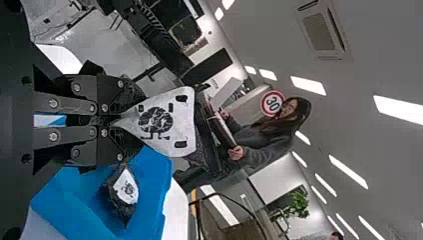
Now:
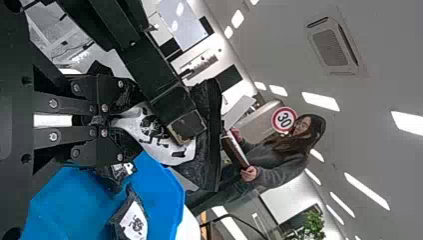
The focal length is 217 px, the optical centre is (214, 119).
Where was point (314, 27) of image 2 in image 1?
[305, 10]
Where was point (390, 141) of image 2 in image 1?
[371, 124]
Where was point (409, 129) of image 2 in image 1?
[390, 113]
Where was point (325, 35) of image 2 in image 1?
[315, 19]
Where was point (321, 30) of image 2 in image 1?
[311, 14]
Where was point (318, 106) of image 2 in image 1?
[306, 90]
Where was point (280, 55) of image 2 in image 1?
[271, 39]
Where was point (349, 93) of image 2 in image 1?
[336, 78]
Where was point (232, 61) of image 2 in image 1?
[223, 44]
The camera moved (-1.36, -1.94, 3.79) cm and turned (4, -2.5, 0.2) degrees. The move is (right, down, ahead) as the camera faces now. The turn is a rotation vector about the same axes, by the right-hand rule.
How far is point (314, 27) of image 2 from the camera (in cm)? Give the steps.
Same point in image 1: (305, 10)
Lens distortion: small
Corrected for the turn = (305, 10) rotated by (-4, 2.5, -0.2) degrees = (313, 26)
Shift in x = 313 − 314 = -1 px, too small to triangulate
Depth by eye ≈ 318.5 cm
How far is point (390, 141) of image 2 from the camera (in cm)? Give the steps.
Same point in image 1: (371, 124)
Lens distortion: small
Corrected for the turn = (371, 124) rotated by (-4, 2.5, -0.2) degrees = (387, 139)
Shift in x = 387 − 390 = -3 px, too small to triangulate
Depth by eye ≈ 309.0 cm
